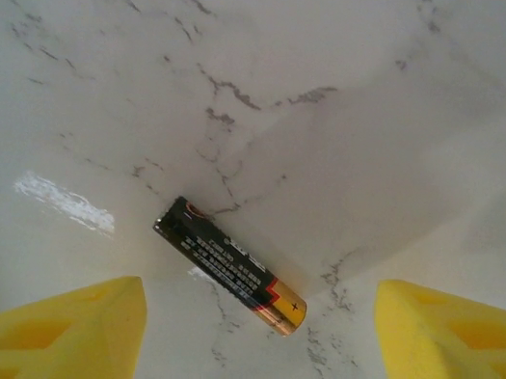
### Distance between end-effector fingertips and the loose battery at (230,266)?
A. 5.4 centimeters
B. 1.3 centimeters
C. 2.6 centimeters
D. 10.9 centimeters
B

